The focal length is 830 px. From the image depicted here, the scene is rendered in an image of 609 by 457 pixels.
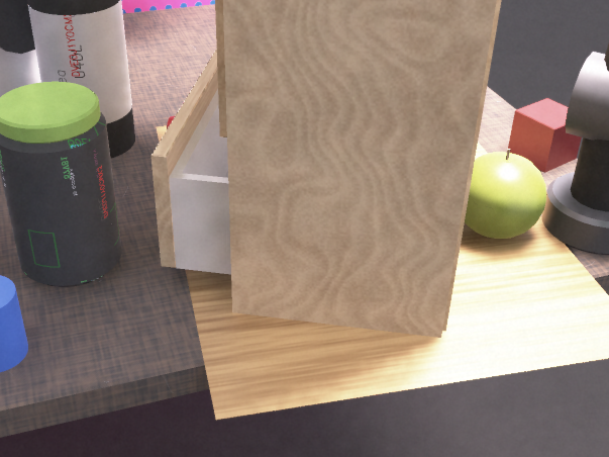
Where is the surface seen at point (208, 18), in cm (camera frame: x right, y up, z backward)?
(-13.8, 30.1, -119.3)

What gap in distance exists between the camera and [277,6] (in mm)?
514

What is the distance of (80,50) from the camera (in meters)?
0.78

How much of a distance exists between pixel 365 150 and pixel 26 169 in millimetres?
252

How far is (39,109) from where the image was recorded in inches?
24.28

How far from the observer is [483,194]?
2.344ft

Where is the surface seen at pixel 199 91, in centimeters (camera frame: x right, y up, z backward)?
(-9.0, 11.7, -70.9)

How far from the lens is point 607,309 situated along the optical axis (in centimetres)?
67.6

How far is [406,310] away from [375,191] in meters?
0.11

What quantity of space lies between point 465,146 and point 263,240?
164 millimetres

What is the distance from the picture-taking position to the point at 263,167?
58.0 centimetres

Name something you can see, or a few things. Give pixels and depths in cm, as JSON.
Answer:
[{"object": "jar", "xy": [58, 182], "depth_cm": 61.9}, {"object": "cube", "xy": [543, 135], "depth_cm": 84.0}]

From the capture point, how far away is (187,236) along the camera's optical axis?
2.160 feet

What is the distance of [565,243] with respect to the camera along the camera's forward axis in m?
0.75
